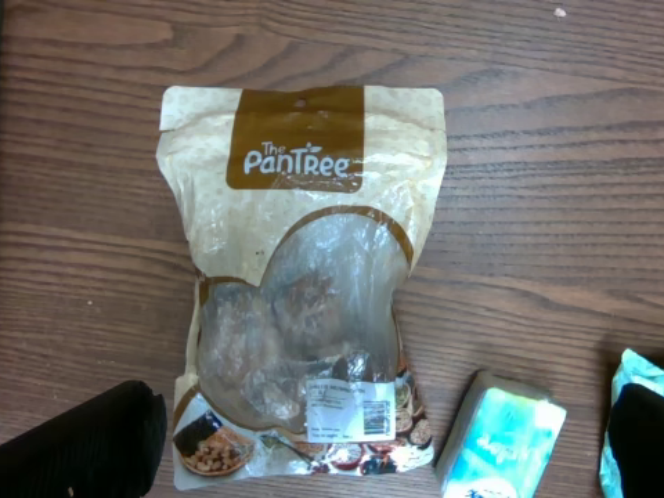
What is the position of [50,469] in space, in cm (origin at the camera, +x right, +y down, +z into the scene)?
(-4.1, 3.2, 6.9)

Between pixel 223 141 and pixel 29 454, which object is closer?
pixel 29 454

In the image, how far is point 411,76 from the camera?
0.824 ft

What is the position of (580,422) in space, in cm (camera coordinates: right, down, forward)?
(15.6, 10.9, 26.7)

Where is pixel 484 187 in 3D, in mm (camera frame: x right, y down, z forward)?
(89, -36, 255)

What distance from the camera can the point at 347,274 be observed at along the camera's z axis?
23.7 cm

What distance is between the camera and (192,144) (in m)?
0.237

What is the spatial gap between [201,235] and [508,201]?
17.1 cm

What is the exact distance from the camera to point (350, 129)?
23.4 centimetres

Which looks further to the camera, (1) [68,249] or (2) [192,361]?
(1) [68,249]

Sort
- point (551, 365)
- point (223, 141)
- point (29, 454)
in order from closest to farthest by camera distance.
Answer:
point (29, 454) → point (223, 141) → point (551, 365)

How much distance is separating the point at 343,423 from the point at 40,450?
0.641 ft

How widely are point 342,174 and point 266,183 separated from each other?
38 mm

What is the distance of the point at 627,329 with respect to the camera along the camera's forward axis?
258 mm

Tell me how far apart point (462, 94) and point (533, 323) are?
14.2cm

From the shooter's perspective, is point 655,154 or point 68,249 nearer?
point 655,154

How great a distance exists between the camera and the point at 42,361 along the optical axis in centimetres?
28.9

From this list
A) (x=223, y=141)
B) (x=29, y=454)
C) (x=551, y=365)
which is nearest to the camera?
(x=29, y=454)

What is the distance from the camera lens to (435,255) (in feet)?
0.860

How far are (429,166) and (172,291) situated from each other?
0.167 meters

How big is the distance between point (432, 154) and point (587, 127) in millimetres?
98

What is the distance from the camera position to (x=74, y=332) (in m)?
0.285

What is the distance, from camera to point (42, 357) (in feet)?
0.946
